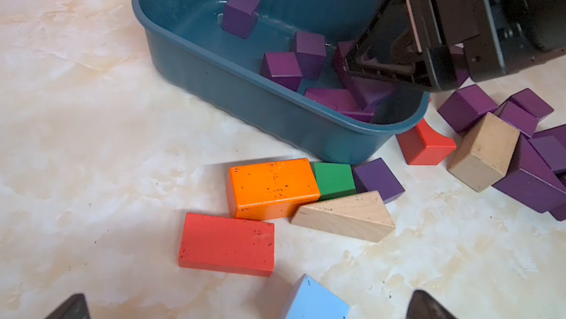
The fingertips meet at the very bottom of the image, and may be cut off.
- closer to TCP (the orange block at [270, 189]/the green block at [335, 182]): orange block
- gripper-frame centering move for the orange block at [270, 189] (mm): right 17, down 41
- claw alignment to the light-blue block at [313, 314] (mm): right 37, down 73
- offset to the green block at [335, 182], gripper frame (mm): right 68, down 51, forward 130
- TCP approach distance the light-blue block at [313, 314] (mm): 47
